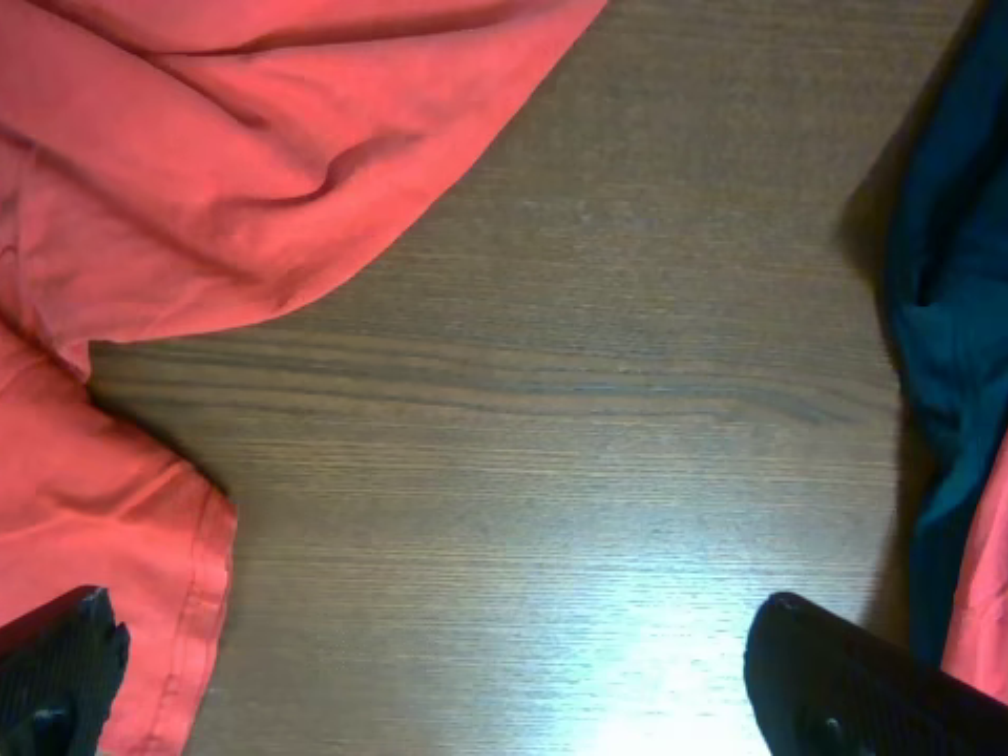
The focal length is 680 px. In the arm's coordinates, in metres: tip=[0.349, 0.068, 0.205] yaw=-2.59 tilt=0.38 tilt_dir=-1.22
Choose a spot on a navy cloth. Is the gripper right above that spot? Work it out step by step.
Navy cloth: at (985, 274)
Where the gripper would land: (398, 424)
Gap right in the picture: about 0.246 m
Gap up in the picture: about 0.068 m
Picture right, in the arm's axes = (cos(yaw), sin(yaw)) = (cos(-2.59), sin(-2.59)) = (-0.852, -0.524)
Picture up, in the arm's axes = (-sin(yaw), cos(yaw)) = (0.524, -0.852)
Move = gap right * picture right + gap up * picture up = 0.246 * (-0.852, -0.524) + 0.068 * (0.524, -0.852) = (-0.174, -0.187) m
Target = tip + move = (0.349, 0.068) + (-0.174, -0.187) = (0.175, -0.119) m
Distance to move = sqrt((-0.174)^2 + (-0.187)^2) = 0.255 m
Lined up (within 0.02 m)? 0.255 >= 0.02, so no
